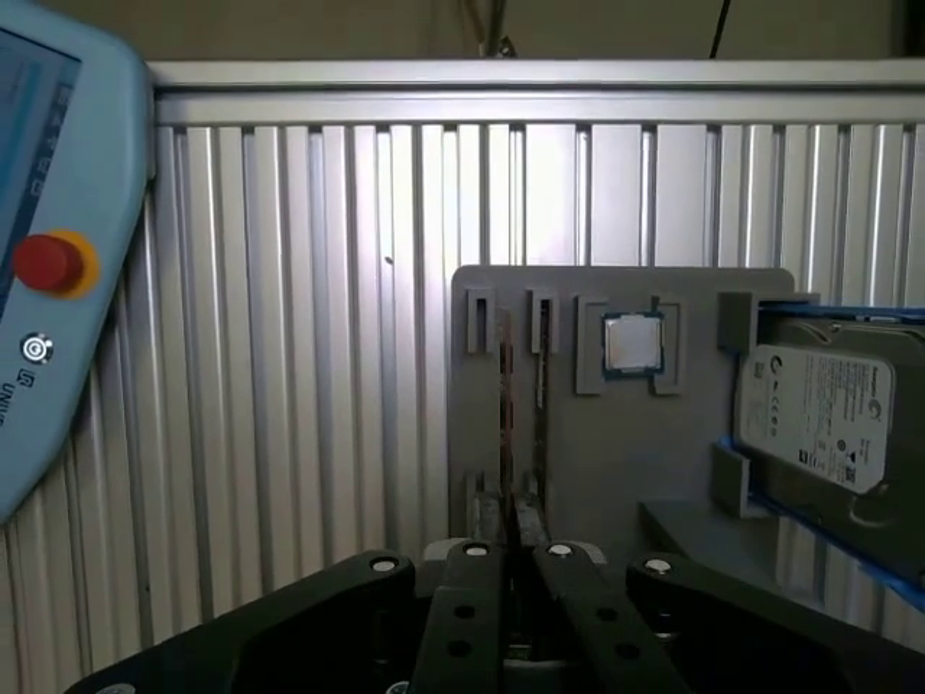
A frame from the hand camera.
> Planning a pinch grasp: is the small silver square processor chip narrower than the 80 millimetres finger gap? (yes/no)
yes
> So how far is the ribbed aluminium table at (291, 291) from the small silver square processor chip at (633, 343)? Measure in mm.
204
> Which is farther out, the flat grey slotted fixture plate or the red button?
flat grey slotted fixture plate
